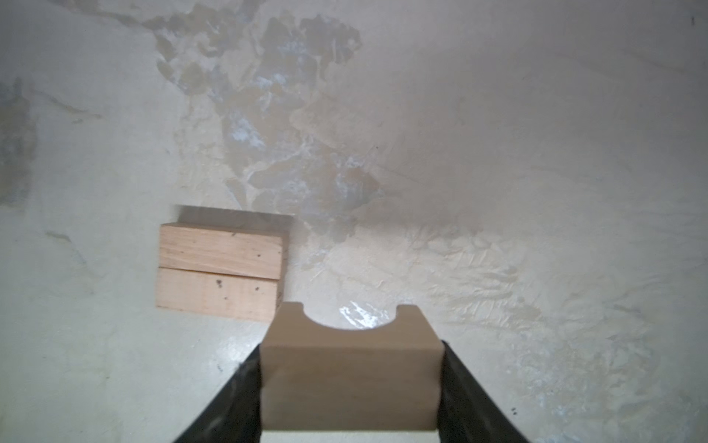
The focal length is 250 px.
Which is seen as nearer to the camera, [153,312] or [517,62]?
[517,62]

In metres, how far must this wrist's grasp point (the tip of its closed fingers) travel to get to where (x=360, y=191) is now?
0.09

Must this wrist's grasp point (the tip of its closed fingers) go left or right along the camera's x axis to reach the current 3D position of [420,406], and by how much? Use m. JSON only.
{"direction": "right", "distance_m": 0.024}

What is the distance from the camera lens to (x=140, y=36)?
156 mm

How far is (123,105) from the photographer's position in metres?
0.16

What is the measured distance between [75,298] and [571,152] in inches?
13.27

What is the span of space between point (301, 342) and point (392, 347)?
0.03 m

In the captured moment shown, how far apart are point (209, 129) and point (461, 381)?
7.02 inches

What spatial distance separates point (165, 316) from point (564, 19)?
307 mm

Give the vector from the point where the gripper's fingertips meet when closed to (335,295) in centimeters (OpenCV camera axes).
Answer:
(-0.9, -0.3, 7.0)

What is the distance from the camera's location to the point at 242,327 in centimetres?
16.8

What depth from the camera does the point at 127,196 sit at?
164 mm

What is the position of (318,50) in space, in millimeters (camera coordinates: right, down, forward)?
(-19, -96, 153)

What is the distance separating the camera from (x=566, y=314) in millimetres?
160

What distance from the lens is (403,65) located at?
152mm

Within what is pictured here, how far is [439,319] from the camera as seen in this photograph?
16.3 centimetres

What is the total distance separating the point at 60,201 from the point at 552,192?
12.56 inches

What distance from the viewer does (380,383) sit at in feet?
0.26

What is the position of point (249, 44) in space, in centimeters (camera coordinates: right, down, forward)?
(-6.2, -10.1, 15.4)

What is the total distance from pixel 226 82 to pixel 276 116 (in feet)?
0.12

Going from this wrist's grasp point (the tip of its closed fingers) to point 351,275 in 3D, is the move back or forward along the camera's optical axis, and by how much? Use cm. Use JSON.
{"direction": "forward", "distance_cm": 6.9}

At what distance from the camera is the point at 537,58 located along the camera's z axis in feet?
0.49

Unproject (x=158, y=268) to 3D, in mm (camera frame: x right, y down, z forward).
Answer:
(-117, 28, 152)
